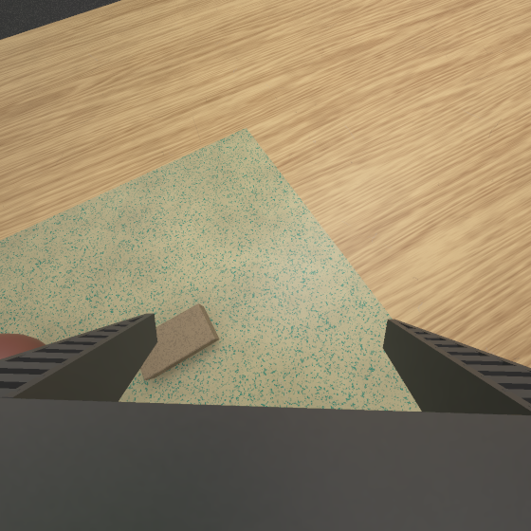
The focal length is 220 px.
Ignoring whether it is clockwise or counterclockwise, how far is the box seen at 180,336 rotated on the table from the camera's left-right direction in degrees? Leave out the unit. 30
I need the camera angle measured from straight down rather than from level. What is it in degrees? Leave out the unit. 20
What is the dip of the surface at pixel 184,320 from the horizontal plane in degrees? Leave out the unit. 0
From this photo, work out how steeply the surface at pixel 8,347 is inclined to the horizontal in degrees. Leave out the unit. 63
